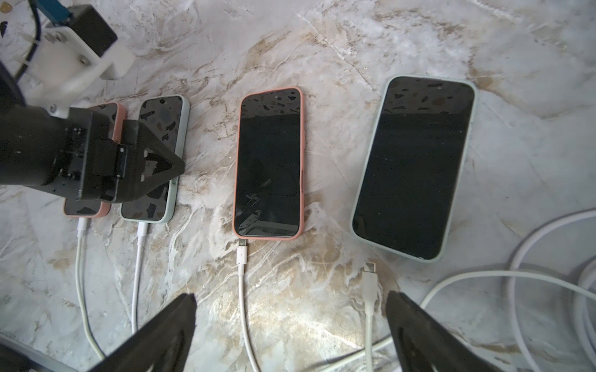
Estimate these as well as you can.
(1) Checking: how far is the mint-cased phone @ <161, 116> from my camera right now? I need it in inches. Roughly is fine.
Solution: 10 inches
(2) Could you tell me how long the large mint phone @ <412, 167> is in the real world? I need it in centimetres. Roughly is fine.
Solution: 15 centimetres
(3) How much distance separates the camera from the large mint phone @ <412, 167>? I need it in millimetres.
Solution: 177 millimetres
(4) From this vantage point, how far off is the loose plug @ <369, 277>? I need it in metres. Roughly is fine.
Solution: 0.15 metres
